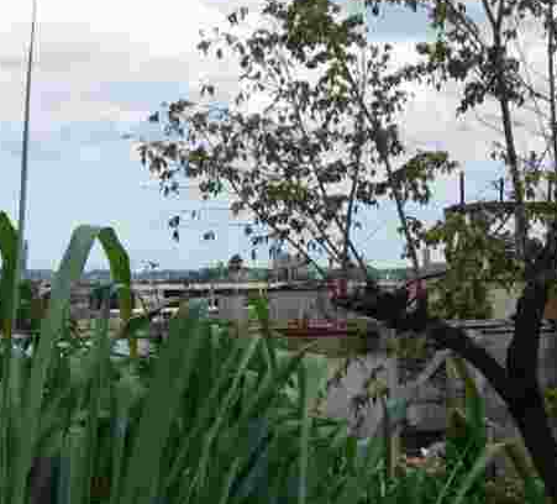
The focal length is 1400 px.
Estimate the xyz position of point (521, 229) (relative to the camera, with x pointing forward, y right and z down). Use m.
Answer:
(9.35, 1.63, -0.15)

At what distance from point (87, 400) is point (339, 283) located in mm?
8138

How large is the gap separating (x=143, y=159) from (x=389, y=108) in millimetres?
1776

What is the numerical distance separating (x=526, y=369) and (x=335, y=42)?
254 cm

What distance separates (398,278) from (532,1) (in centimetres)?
228

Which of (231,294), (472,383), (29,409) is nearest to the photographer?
(29,409)

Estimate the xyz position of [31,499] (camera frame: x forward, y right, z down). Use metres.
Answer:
(1.18, -0.21, 0.21)

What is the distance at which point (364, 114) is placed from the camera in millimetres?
9643

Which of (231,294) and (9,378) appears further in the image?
(231,294)

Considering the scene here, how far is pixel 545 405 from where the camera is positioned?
10072mm

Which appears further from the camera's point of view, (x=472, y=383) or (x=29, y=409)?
(x=472, y=383)

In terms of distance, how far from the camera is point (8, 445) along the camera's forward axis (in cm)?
107

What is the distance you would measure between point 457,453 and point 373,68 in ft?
27.4

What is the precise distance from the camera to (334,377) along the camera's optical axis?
5.76 feet

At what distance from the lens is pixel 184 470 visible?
46.7 inches

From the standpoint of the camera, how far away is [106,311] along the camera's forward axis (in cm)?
124

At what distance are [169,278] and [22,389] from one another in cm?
181

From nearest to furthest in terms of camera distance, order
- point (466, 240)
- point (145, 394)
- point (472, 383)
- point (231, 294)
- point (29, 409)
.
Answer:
point (29, 409) → point (145, 394) → point (472, 383) → point (231, 294) → point (466, 240)

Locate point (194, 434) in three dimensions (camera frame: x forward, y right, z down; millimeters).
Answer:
(1146, -69, 149)

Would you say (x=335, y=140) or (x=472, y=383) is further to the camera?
(x=335, y=140)

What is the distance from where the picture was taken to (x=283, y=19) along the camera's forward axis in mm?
9653

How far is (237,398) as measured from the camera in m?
1.38

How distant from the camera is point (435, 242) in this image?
9339mm
